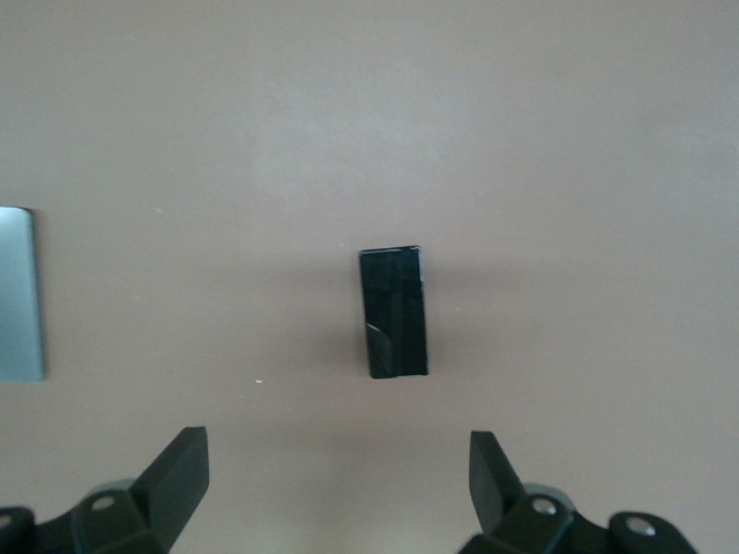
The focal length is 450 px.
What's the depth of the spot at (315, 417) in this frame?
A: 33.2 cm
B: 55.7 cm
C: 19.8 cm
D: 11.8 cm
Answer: B
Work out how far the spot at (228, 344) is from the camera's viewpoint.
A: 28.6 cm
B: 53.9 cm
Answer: B
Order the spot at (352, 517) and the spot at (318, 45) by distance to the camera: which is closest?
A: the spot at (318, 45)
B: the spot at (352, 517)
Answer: A
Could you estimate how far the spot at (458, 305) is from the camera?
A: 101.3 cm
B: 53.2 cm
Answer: B
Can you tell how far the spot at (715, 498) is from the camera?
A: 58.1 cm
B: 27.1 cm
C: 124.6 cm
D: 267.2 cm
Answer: A
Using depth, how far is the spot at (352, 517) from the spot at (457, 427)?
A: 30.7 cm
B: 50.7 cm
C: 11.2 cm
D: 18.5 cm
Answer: D
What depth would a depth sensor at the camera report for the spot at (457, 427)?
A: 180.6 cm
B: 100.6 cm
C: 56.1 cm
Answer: C
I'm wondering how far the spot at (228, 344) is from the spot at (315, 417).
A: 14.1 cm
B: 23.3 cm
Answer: A
